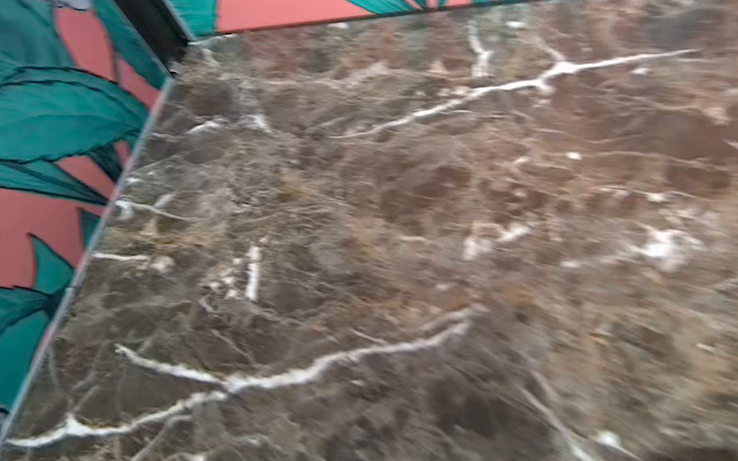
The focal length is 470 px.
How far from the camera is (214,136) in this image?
425 millimetres

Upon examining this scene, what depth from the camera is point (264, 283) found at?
1.098ft

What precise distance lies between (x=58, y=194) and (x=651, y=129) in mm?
473

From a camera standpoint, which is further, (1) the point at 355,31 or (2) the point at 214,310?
(1) the point at 355,31

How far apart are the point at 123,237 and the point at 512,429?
31.1 cm

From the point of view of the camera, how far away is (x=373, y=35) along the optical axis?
1.434 ft

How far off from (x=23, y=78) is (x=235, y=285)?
240 millimetres

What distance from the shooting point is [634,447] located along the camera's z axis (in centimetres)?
21.8

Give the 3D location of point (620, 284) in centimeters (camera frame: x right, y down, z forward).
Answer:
(15.0, 3.0, 25.8)

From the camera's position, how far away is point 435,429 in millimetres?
254

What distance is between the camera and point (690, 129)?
29.3cm

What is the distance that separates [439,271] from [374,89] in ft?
0.575

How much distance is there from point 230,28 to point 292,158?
0.225 m

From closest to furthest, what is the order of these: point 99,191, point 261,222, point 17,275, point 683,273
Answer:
point 683,273, point 261,222, point 17,275, point 99,191

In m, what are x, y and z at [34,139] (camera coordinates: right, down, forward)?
(-0.256, -0.068, 0.424)

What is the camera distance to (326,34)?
17.93 inches

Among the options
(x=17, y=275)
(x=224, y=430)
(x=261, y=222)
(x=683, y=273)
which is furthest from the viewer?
(x=17, y=275)

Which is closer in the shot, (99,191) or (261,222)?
(261,222)

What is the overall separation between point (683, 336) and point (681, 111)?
16.1 centimetres

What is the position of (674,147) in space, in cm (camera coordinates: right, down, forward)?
(21.1, -5.4, 29.0)

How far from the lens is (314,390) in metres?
0.286

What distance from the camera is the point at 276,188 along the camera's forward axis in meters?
0.375

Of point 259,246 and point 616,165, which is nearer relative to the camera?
point 616,165
